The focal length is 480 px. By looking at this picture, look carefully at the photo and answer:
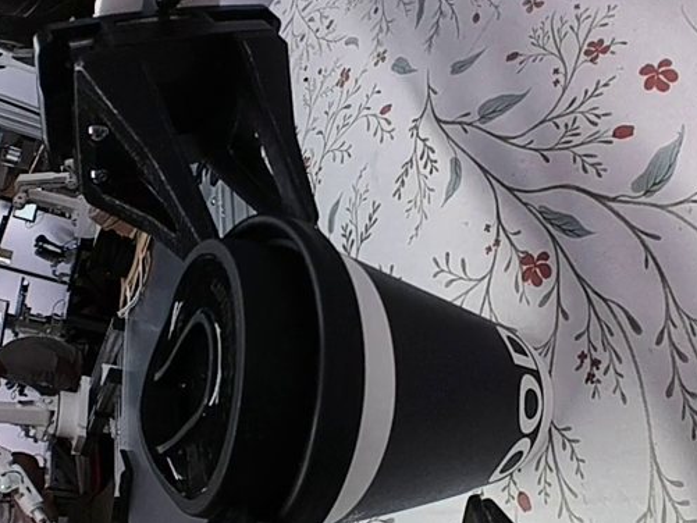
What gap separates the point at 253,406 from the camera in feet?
0.27

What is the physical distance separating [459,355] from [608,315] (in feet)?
0.23

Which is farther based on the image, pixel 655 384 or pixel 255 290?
pixel 655 384

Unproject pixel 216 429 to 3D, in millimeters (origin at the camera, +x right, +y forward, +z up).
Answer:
(-28, 94, -35)

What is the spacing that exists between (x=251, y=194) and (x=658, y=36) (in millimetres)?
182

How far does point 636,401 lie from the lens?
0.13 meters

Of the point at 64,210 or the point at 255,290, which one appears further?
the point at 64,210

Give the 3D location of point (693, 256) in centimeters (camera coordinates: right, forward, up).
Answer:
(11.5, 12.9, 0.3)

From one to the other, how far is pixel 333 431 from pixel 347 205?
0.762 ft

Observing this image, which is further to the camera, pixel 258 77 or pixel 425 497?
pixel 258 77

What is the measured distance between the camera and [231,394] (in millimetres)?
89

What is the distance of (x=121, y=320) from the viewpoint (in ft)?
2.65

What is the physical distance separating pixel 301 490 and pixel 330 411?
0.057 ft

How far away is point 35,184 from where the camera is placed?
46.61 inches

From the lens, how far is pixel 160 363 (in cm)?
12.8

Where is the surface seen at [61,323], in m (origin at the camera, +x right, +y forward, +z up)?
(-2.242, 3.223, -0.464)

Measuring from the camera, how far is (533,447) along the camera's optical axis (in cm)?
15.0

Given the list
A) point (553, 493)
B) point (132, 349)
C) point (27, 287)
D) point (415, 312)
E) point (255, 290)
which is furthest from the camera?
point (27, 287)

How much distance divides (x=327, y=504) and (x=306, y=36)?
465 millimetres

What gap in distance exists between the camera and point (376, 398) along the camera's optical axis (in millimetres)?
93

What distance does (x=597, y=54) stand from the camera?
0.581 feet

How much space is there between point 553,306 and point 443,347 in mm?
78

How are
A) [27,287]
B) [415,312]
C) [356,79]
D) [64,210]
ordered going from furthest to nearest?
1. [27,287]
2. [64,210]
3. [356,79]
4. [415,312]
